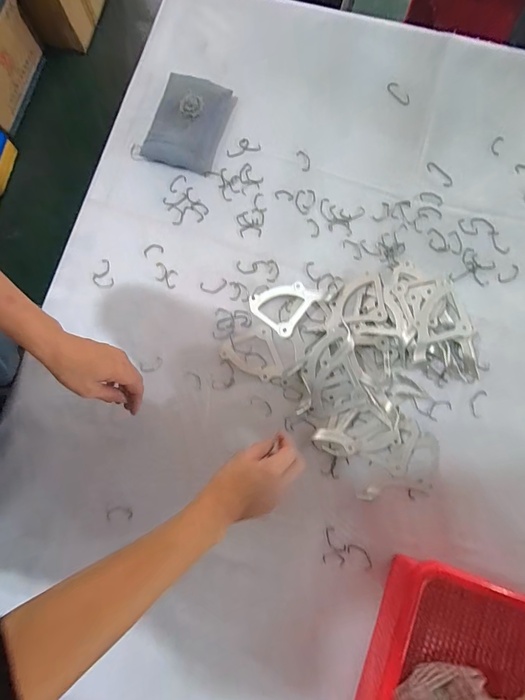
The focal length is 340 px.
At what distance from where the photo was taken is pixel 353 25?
63.1 cm

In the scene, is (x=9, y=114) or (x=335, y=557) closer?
(x=335, y=557)

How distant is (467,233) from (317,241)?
0.252 metres

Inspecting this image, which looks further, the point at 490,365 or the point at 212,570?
the point at 490,365

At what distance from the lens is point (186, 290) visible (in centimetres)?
55.6

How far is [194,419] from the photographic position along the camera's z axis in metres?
0.522

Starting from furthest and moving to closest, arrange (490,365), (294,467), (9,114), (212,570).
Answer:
(9,114)
(490,365)
(212,570)
(294,467)

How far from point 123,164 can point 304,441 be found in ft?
1.854

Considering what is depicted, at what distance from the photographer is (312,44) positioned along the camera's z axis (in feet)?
2.000

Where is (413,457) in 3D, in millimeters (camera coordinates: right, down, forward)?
(227, 162, 513)

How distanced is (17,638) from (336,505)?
1.270 ft

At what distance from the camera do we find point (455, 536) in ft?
1.614

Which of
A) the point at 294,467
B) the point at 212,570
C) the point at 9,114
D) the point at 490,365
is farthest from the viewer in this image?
the point at 9,114

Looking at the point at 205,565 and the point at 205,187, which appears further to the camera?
the point at 205,187

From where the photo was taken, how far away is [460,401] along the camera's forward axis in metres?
0.527

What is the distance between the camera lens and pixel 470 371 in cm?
51.7

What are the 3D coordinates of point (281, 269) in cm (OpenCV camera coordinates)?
(3.0, -13.3, 56.3)

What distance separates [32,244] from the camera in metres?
1.341

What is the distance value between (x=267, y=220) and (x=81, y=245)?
12.51 inches

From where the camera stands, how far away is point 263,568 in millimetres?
487

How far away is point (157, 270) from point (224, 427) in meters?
0.280

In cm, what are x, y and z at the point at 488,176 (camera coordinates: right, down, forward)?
(38.9, -29.9, 59.7)

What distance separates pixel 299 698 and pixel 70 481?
44.5cm
